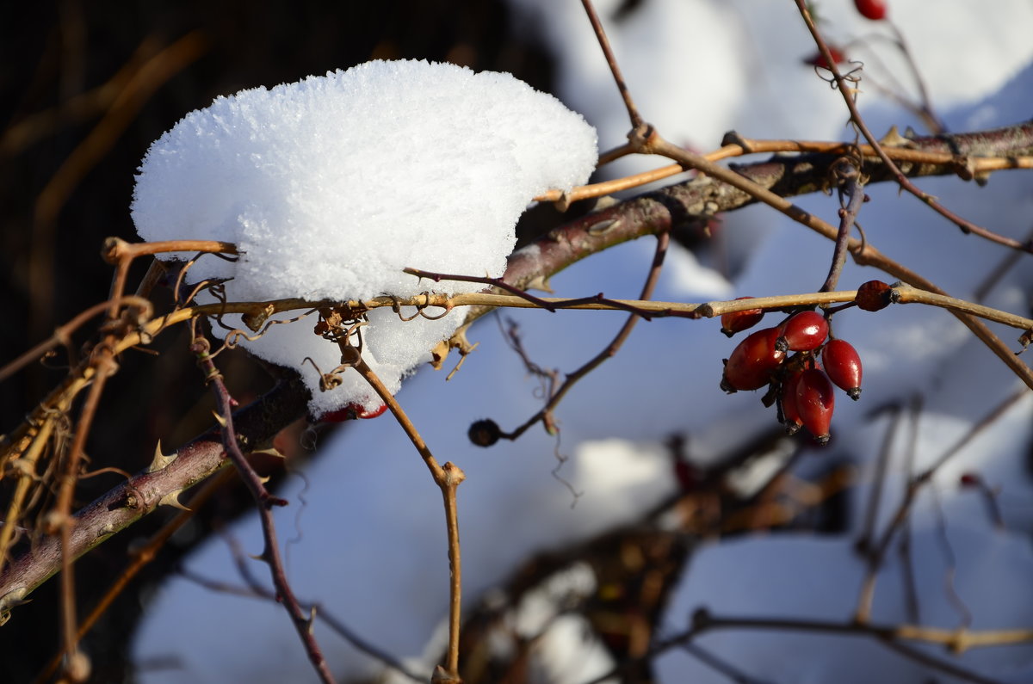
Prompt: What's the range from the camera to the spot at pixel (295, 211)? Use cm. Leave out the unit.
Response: 26.4

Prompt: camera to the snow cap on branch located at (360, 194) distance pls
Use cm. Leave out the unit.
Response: 26.7

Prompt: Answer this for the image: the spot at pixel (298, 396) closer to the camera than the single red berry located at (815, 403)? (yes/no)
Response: no

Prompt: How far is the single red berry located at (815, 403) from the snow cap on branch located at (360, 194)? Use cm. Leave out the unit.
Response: 11.5

